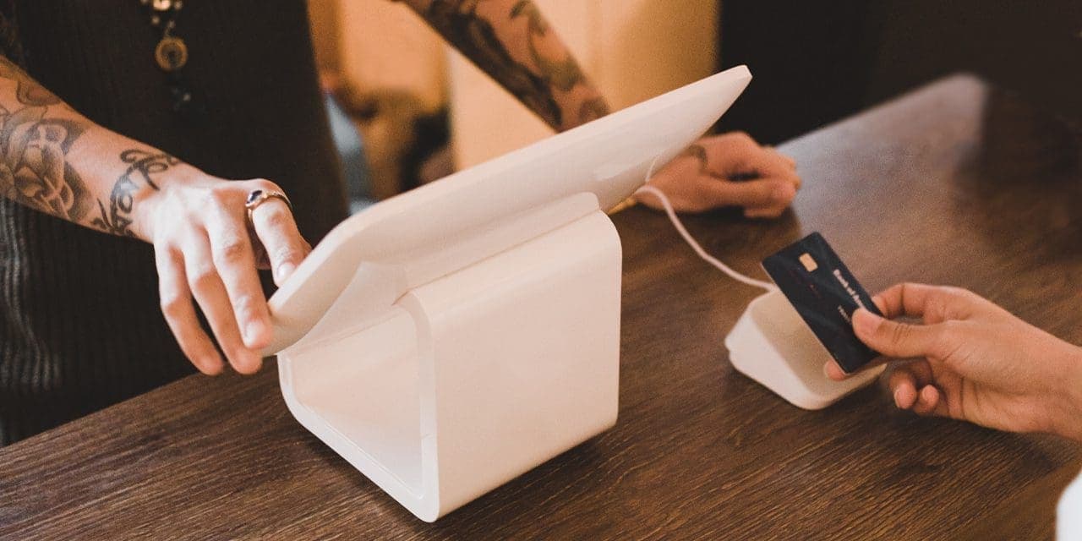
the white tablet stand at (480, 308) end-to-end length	0.32 m.
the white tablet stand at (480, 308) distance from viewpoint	0.89 m.
